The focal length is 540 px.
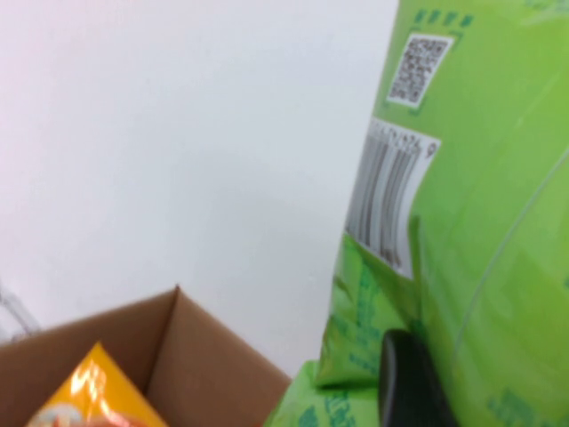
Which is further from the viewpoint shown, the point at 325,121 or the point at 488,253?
the point at 325,121

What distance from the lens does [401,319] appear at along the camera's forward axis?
12.5 centimetres

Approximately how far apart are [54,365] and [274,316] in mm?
142

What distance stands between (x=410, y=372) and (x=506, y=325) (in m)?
0.018

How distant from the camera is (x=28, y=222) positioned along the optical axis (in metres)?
0.510

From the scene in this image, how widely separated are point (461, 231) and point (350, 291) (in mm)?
43

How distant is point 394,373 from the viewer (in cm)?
9.4

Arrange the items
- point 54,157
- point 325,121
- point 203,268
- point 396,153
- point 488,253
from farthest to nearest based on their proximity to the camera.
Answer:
point 54,157 → point 203,268 → point 325,121 → point 396,153 → point 488,253

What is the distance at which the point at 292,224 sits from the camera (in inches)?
13.95

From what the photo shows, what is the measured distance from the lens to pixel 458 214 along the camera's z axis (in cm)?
9.9

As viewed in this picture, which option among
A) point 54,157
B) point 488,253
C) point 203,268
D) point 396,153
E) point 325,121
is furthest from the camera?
point 54,157

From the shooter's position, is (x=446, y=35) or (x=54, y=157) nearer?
(x=446, y=35)

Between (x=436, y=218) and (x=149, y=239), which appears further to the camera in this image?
(x=149, y=239)

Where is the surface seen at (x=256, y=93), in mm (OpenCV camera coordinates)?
(-17, -88, 360)

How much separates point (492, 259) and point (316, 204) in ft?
0.829

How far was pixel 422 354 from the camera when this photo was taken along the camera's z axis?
10.0 centimetres

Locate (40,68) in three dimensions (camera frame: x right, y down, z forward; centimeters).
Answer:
(-21.4, -13.8, 48.1)

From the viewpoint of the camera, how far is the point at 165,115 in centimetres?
40.5

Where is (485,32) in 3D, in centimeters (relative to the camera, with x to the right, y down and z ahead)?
(3.7, -3.5, 9.9)

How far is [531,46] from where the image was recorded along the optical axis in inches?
3.60

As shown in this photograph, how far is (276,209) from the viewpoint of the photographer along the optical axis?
359 millimetres

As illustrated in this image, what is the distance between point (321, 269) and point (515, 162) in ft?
0.851
